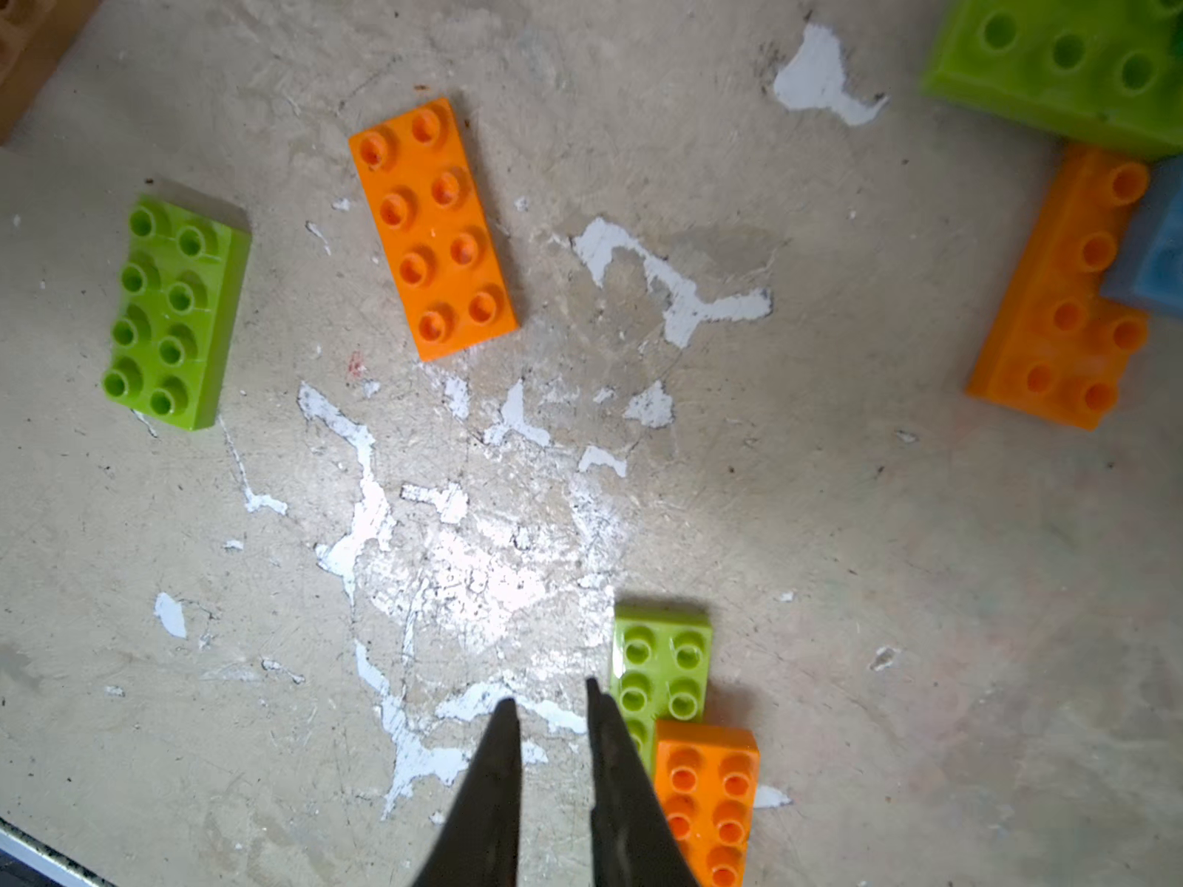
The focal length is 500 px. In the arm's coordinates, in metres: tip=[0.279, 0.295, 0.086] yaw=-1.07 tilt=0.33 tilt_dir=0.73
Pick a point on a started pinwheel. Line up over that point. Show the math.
Started pinwheel: at (662, 667)
Going straight down, the gripper lands at: (570, 566)
Offset right in the image ~ 0.031 m
Offset up in the image ~ -0.028 m
Image right, in the arm's axes = (cos(yaw), sin(yaw)) = (cos(-1.07), sin(-1.07)) = (0.480, -0.877)
Image up, in the arm's axes = (-sin(yaw), cos(yaw)) = (0.877, 0.480)
Move = offset right * image right + offset up * image up = 0.031 * (0.480, -0.877) + (-0.028) * (0.877, 0.480) = (-0.010, -0.041) m
Target = tip + move = (0.279, 0.295) + (-0.010, -0.041) = (0.269, 0.254) m
Length of the move = sqrt((-0.010)**2 + (-0.041)**2) = 0.042 m
Lined up before the move (within 0.02 m)? 0.042 >= 0.02, so no
